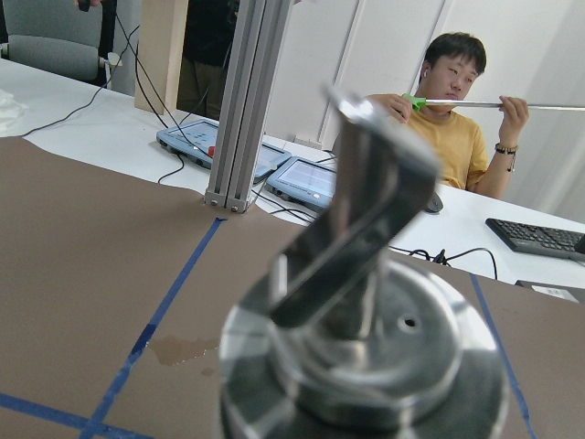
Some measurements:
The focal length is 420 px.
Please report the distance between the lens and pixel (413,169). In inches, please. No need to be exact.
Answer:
5
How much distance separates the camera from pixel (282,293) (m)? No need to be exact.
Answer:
0.15
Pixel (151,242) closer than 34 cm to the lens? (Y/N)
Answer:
N
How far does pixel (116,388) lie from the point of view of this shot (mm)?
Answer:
357
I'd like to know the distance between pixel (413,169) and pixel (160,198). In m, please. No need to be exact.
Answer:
0.57
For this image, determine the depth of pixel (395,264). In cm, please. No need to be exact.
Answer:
19
